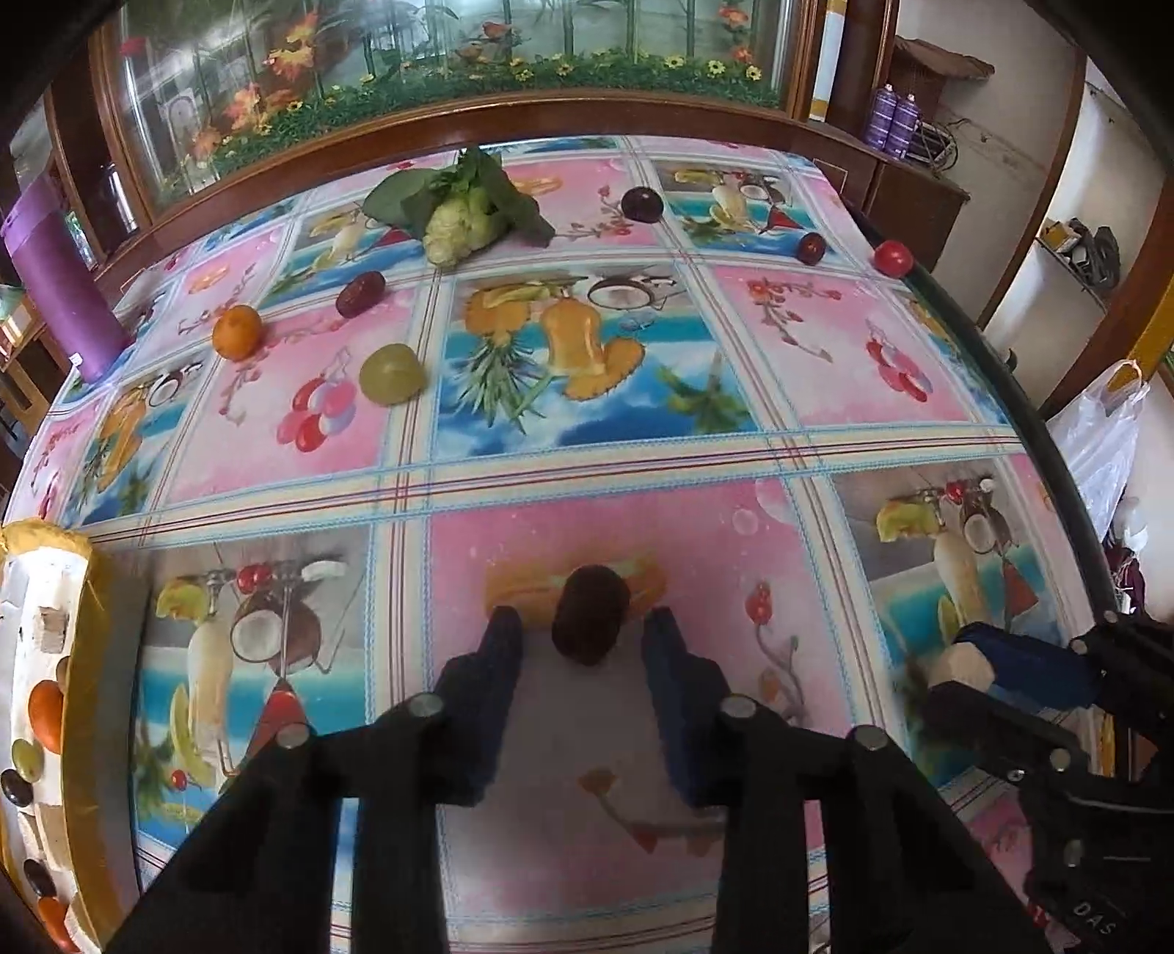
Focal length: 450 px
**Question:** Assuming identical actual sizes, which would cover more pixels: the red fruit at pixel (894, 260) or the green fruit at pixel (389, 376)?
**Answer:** the green fruit

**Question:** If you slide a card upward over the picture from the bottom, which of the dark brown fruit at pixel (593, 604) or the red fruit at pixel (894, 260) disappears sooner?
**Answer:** the dark brown fruit

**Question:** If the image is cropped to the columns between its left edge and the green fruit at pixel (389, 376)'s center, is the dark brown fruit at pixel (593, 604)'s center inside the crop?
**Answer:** no

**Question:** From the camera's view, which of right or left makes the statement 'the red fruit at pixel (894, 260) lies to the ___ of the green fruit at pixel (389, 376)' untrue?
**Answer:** left

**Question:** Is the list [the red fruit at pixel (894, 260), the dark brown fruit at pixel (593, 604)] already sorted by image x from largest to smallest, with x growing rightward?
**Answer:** yes

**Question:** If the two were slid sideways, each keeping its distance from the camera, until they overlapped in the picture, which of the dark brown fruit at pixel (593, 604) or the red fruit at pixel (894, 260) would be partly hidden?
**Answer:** the red fruit

